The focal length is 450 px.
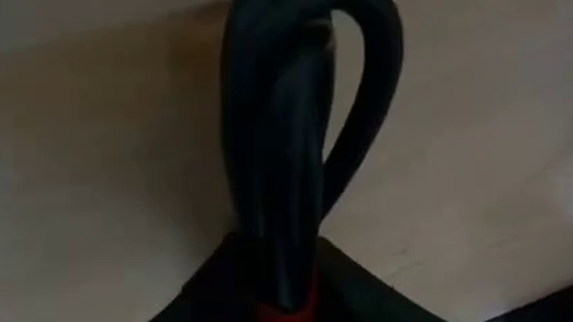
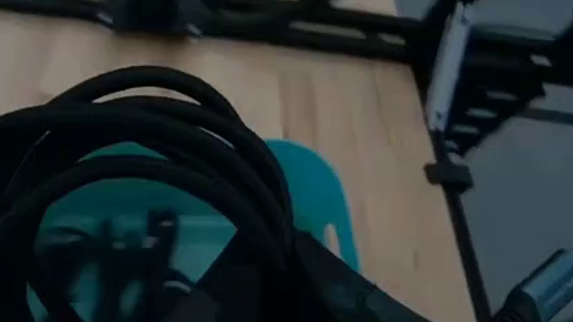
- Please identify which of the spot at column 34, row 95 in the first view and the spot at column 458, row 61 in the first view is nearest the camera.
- the spot at column 34, row 95 in the first view
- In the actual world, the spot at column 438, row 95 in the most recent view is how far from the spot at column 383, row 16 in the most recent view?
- 5.8in
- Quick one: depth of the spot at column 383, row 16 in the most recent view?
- 26.3in
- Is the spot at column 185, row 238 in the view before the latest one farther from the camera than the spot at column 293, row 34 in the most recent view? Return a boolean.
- false
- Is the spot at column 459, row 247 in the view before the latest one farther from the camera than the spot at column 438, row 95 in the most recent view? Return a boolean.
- false
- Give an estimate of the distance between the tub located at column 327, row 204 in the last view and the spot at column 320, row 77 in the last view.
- 10.4in
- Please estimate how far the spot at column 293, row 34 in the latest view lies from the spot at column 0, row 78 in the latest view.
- 14.5in
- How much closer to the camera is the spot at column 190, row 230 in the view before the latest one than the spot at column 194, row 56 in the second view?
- 18.2in
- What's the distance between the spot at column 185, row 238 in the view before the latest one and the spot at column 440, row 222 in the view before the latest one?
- 3.0in
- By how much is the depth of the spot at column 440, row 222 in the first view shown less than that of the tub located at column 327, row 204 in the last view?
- 9.8in
